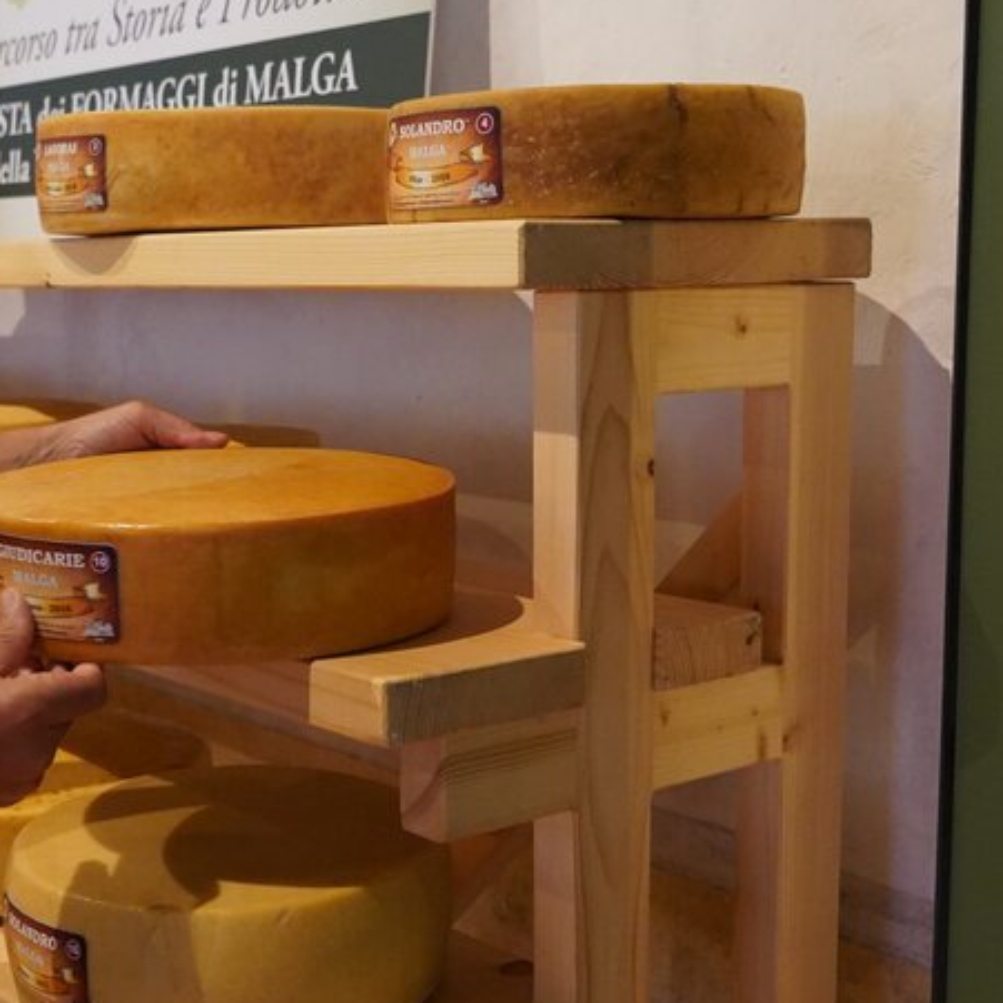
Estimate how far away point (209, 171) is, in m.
1.377
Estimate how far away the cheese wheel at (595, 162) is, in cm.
114.3
